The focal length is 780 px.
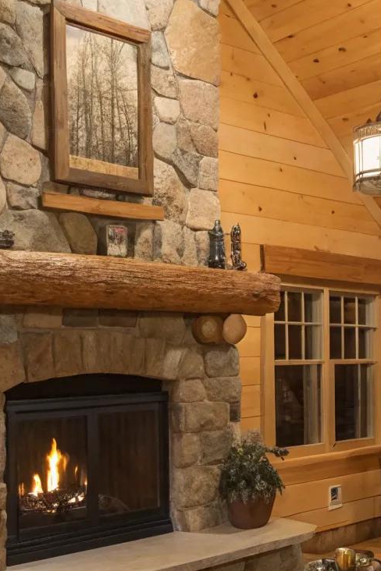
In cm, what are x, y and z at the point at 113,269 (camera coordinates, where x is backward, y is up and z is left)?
(-365, 7, 36)

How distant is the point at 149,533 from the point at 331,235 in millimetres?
2539

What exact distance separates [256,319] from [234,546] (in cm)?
159

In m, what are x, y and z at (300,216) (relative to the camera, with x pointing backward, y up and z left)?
(-5.34, 0.46, -0.75)

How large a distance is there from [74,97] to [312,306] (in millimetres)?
2482

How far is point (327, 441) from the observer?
17.9 ft

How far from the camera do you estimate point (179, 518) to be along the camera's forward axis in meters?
4.18

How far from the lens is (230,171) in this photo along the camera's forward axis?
4930mm

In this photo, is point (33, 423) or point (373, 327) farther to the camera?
point (373, 327)

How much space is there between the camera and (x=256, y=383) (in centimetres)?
496

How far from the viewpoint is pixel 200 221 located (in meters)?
4.37

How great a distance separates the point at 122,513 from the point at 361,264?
2.68 metres

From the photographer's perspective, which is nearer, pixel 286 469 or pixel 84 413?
pixel 84 413

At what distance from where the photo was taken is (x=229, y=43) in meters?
5.02

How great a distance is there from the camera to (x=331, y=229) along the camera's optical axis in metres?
5.57

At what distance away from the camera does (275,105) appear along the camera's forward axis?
526 cm

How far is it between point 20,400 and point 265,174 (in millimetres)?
2335

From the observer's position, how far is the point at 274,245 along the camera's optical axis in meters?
5.12

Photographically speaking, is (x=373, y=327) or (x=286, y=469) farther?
(x=373, y=327)

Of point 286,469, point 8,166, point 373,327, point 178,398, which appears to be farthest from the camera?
point 373,327

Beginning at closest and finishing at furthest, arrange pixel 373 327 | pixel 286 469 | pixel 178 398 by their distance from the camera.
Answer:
pixel 178 398 < pixel 286 469 < pixel 373 327

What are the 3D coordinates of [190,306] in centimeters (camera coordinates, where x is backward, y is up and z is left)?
(-407, -11, 0)

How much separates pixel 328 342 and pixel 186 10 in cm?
246
